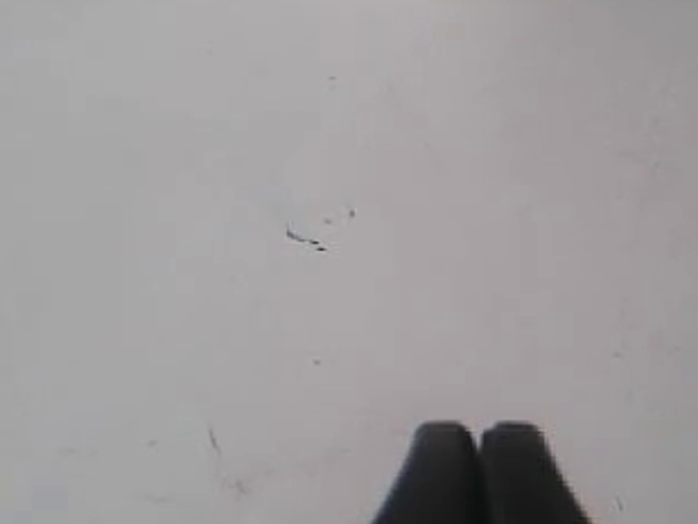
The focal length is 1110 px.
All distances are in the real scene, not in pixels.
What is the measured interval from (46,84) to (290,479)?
192 millimetres

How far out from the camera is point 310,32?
40.4cm

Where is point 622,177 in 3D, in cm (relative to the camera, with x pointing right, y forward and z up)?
(8.3, 33.2, 2.6)

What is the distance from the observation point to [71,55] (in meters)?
0.408

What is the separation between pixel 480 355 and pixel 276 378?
53 mm

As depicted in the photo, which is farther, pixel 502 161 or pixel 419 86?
pixel 419 86

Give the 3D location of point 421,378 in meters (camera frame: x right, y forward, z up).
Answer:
(0.019, 0.286, -0.030)

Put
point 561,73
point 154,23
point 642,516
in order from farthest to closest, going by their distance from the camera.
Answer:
point 154,23
point 561,73
point 642,516

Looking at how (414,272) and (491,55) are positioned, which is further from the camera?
(491,55)

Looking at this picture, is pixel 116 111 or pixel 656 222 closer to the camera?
pixel 656 222

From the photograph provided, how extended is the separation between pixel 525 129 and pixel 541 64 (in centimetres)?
3.6

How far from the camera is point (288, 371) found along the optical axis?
0.292 meters

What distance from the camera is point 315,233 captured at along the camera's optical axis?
0.328 m

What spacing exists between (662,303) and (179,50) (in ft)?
0.657

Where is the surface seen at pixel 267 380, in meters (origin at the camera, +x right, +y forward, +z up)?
(-0.021, 0.291, -0.030)

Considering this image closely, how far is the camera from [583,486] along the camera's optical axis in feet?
0.847

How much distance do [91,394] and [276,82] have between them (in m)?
0.136

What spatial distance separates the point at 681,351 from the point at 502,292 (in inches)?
2.00

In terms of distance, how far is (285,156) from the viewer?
1.164 feet

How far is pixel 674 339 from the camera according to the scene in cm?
28.6

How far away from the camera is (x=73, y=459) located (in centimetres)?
28.1

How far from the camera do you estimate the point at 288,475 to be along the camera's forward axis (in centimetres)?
27.0

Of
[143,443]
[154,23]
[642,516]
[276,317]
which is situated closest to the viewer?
[642,516]
